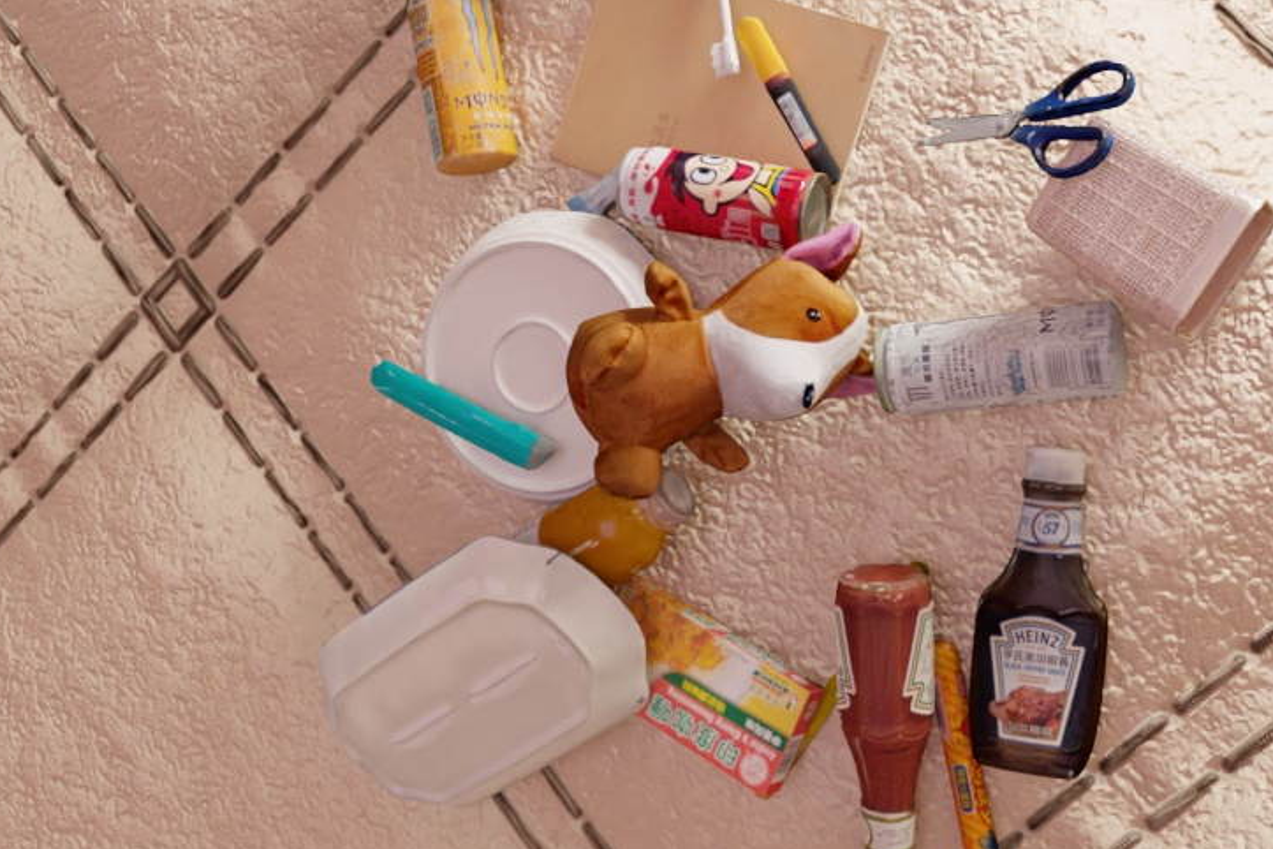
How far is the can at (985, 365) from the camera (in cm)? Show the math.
Opposite edges: (874, 371), (1126, 349)
True size across the line of sight ≈ 15.3 cm
Size in pixels = √((1126 − 874)² + (371 − 349)²) = 253 px
Focal length ≈ 1620 px
Depth = focal length × true size ÷ size in pixels = 1620 × 15.3 ÷ 253 = 98.0 cm
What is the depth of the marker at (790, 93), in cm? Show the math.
Opposite edges: (743, 17), (836, 184)
True size across the line of sight ≈ 12.4 cm
Size in pixels = √((836 − 743)² + (184 − 17)²) = 191 px
Depth = focal length × true size ÷ size in pixels = 1620 × 12.4 ÷ 191 = 105.2 cm
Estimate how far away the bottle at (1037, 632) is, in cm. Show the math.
Opposite edges: (1065, 447), (1025, 773)
True size across the line of sight ≈ 19.9 cm
Size in pixels = √((1065 − 1025)² + (773 − 447)²) = 328 px
Depth = focal length × true size ÷ size in pixels = 1620 × 19.9 ÷ 328 = 98.3 cm
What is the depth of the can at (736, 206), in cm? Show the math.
Opposite edges: (612, 174), (830, 211)
True size across the line of sight ≈ 14.2 cm
Size in pixels = √((830 − 612)² + (211 − 174)²) = 221 px
Depth = focal length × true size ÷ size in pixels = 1620 × 14.2 ÷ 221 = 104.1 cm
